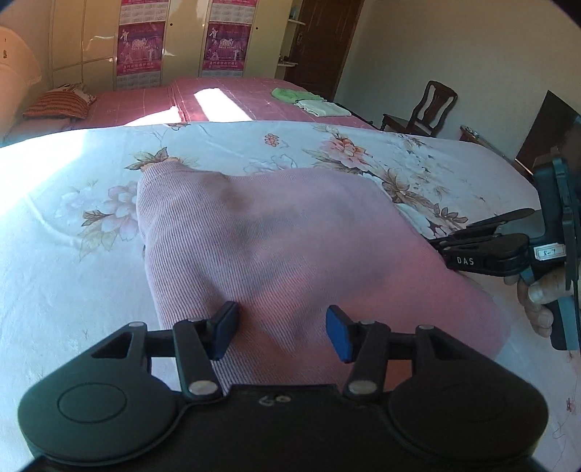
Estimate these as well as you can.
the spot at pixel (446, 143) distance from viewpoint - 65 cm
distance from camera to the spot at pixel (485, 72) - 150 cm
camera depth of the spot at pixel (478, 113) - 175 cm
the spot at pixel (234, 203)/the spot at pixel (258, 27) closer to camera - the spot at pixel (234, 203)
